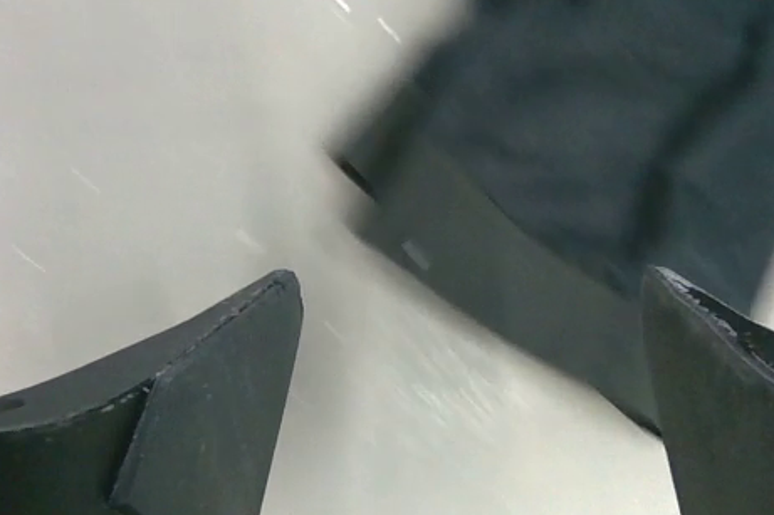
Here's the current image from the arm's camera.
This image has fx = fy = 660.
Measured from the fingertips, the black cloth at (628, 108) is 15.7 centimeters away.
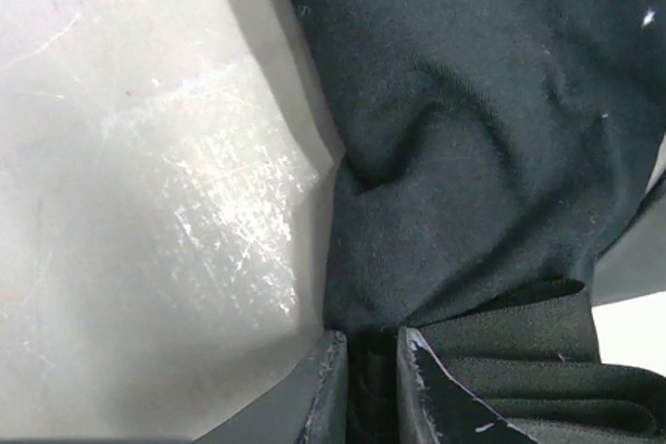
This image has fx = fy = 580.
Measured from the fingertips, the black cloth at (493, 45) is 8.2 centimeters away.
